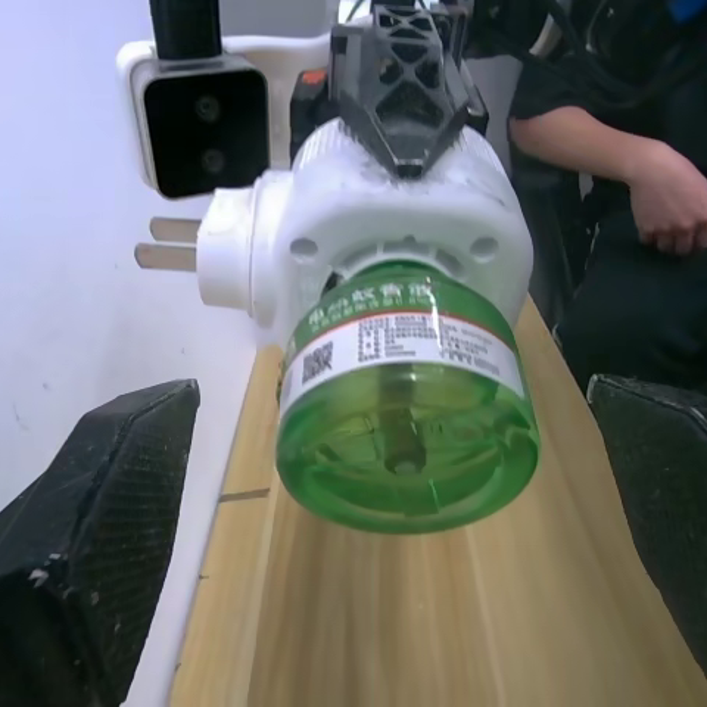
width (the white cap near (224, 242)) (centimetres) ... 1.1
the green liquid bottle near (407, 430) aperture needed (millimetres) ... 42
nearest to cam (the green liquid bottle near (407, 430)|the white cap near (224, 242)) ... green liquid bottle
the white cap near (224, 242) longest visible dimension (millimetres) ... 25
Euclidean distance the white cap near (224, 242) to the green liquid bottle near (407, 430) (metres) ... 0.056
